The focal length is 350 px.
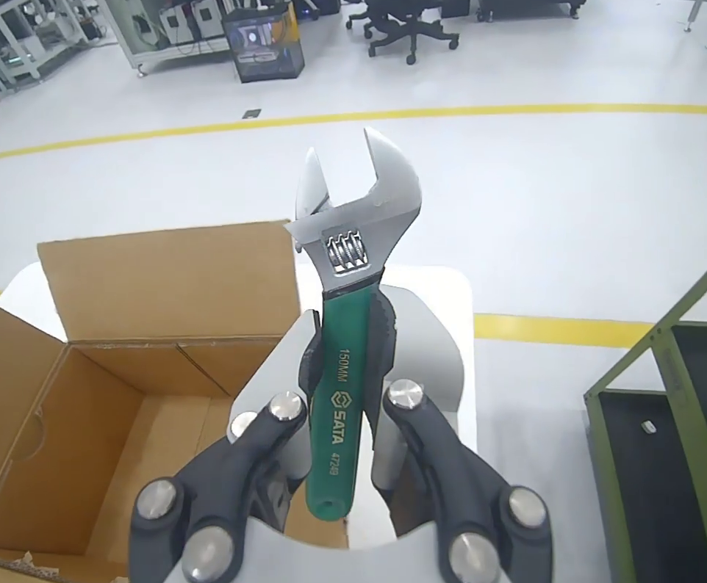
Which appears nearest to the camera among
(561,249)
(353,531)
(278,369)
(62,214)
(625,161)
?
(278,369)

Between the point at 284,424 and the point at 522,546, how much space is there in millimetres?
54

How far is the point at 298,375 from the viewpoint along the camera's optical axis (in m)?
0.098

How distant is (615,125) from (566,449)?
5.563 ft

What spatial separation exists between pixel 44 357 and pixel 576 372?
124.5 centimetres

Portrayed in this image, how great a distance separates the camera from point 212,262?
13.98 inches

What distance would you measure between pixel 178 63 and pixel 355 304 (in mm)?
4039

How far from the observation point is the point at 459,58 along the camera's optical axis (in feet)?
7.917

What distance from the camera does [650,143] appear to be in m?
1.653

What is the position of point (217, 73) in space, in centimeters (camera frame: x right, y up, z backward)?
(-111.9, 176.3, -289.0)

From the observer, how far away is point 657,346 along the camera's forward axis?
25.24 inches

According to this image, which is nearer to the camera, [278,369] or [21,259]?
[278,369]

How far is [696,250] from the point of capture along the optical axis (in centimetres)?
126.4

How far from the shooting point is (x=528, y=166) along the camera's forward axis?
1.657 meters

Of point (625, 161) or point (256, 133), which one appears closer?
point (625, 161)

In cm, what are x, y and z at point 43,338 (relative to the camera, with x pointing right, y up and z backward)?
(-36.1, -5.3, -38.7)

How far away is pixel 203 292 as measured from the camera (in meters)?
0.365

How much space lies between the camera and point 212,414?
490 mm

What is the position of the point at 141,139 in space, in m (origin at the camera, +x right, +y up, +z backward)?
(-1.469, 1.042, -2.419)

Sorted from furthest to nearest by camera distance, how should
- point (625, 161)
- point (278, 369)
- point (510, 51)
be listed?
1. point (510, 51)
2. point (625, 161)
3. point (278, 369)

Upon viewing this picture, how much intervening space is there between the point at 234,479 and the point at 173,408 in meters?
0.518

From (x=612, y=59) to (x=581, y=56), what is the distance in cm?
18.3

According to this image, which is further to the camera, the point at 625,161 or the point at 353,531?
the point at 625,161
